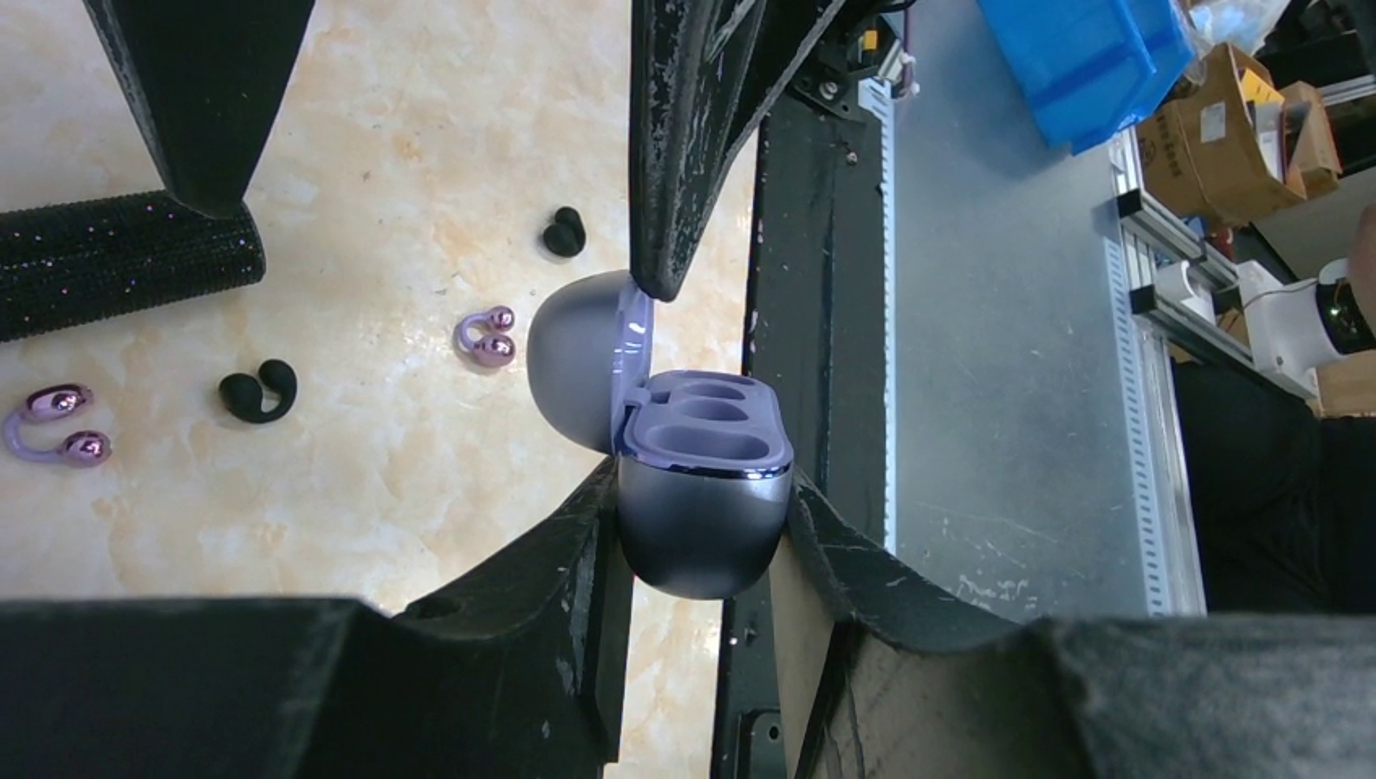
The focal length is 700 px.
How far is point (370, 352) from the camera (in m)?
0.30
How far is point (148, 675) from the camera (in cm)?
3.2
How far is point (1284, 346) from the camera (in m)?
0.87
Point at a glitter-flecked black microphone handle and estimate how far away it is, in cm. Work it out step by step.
Location: (103, 258)
Endpoints: (112, 199), (134, 310)
Size in the image = sqrt((134 - 112)**2 + (310 - 199)**2) = 113 px
True size ~ 3.8 cm
Distance from the camera = focal length * true size / size in the image = 700 * 3.8 / 113 = 23.5 cm
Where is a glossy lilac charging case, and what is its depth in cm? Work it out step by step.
Location: (685, 422)
Endpoints: (586, 280), (758, 576)
Size in the image = sqrt((758 - 586)**2 + (576 - 280)**2) = 342 px
True size ~ 5.4 cm
Distance from the camera = focal length * true size / size in the image = 700 * 5.4 / 342 = 11.1 cm
